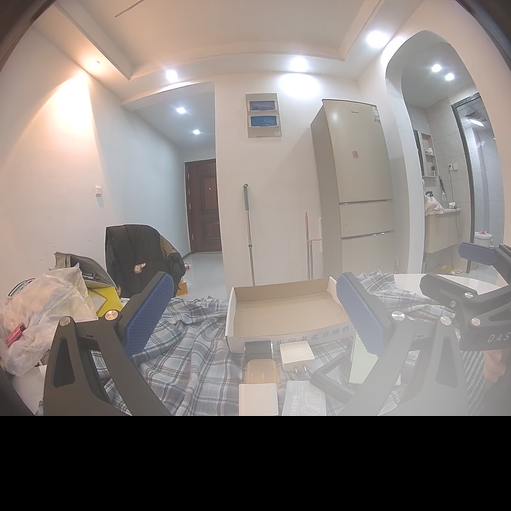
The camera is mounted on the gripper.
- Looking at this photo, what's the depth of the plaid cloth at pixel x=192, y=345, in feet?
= 0.9
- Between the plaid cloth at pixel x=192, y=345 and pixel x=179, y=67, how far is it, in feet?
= 7.4
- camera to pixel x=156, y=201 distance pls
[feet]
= 9.7
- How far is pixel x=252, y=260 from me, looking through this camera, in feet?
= 5.8
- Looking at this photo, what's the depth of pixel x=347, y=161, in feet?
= 4.2
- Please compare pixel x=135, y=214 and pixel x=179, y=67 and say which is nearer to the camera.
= pixel x=179, y=67
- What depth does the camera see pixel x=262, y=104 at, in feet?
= 5.7
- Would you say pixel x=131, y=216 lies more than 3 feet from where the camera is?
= yes
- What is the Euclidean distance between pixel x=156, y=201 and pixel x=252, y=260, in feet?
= 6.8
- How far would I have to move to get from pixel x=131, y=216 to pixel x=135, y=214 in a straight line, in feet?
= 0.4
